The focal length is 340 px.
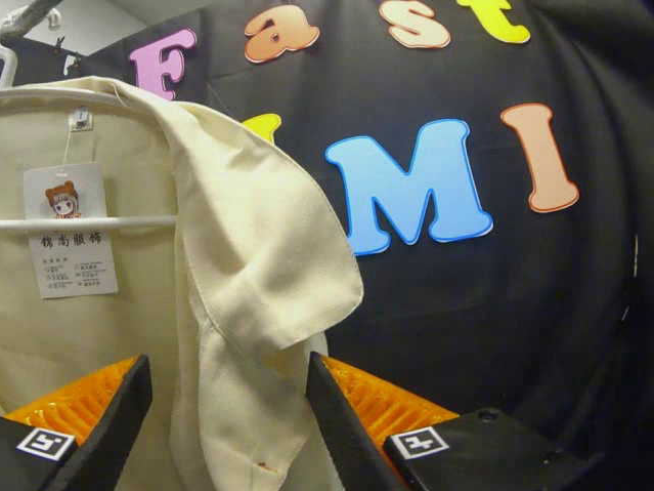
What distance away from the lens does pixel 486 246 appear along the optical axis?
0.66 metres

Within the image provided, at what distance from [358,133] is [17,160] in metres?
0.67

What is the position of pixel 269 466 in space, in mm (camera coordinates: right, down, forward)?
(-17, 122, 124)

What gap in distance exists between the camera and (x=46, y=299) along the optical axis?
13.7 cm

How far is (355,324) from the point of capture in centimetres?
69.2

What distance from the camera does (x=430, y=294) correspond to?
679 millimetres

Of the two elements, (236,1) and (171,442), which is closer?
(171,442)

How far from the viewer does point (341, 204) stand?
70.2 cm

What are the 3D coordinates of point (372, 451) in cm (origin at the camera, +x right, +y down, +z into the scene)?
(1.9, 6.8, 7.9)

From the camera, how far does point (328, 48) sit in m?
0.71

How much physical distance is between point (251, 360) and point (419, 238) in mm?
601

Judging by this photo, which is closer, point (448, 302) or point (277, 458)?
point (277, 458)

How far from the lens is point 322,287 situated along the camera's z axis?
14.6cm

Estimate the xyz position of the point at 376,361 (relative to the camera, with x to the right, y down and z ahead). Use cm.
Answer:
(12.3, 28.8, 68.8)

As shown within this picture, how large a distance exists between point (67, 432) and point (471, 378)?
0.80 meters

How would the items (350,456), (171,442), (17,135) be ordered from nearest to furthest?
1. (350,456)
2. (17,135)
3. (171,442)

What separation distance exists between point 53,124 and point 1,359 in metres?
0.17

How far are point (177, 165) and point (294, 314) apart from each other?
0.10m

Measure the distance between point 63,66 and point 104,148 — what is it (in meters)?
1.31

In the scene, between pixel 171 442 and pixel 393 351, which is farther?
pixel 393 351

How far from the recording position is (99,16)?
138.5 centimetres

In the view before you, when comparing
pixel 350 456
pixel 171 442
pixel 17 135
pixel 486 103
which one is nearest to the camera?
pixel 350 456

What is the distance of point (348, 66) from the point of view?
2.310 ft
